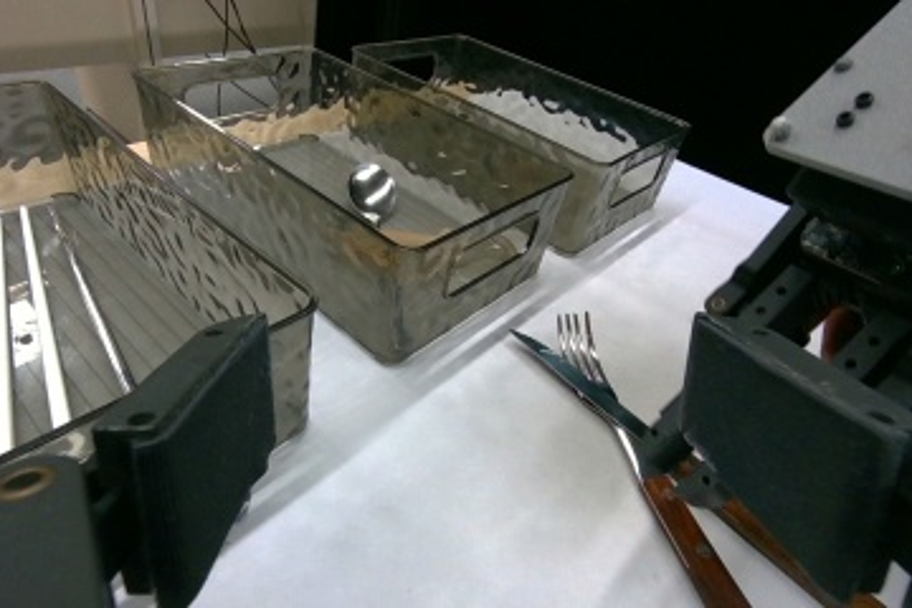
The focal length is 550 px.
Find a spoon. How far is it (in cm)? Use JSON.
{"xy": [373, 196], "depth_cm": 39.6}
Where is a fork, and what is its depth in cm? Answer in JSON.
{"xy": [710, 576], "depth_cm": 21.9}
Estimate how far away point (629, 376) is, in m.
0.319
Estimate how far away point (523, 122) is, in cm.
56.0
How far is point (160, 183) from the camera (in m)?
0.267
